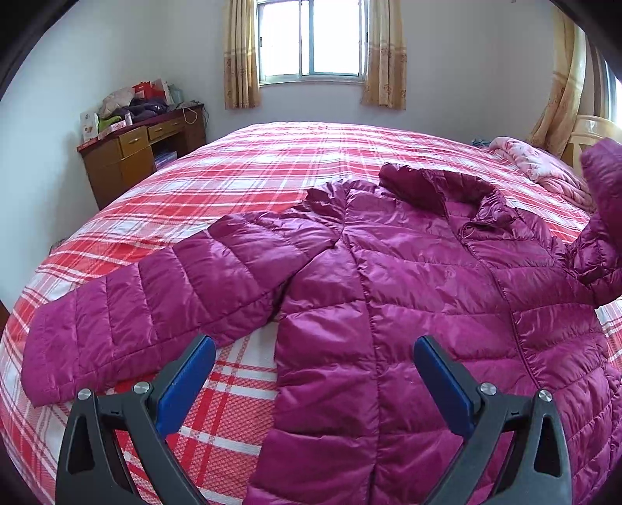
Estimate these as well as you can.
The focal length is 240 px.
Question: delta depth the surface at (335, 94) vs the surface at (154, 412), in cm? Tell me briefly.
Answer: The surface at (335, 94) sits 164.5 cm further back.

Question: Is it the case that the surface at (198, 156) is closer to the camera than the surface at (371, 337)?
Answer: no

Question: I need to know which is nearer the camera, the surface at (257, 246) or the surface at (393, 75). Tell me briefly.
Answer: The surface at (257, 246), by the look of it.

Question: Let me check the distance from the surface at (371, 337) to the surface at (198, 156). (in cm) Tell me briefly.
Answer: My estimate is 74.8 cm.

Question: Find the depth of the surface at (345, 307). (in cm) Tell me briefly.
Answer: 16.6 cm or so.

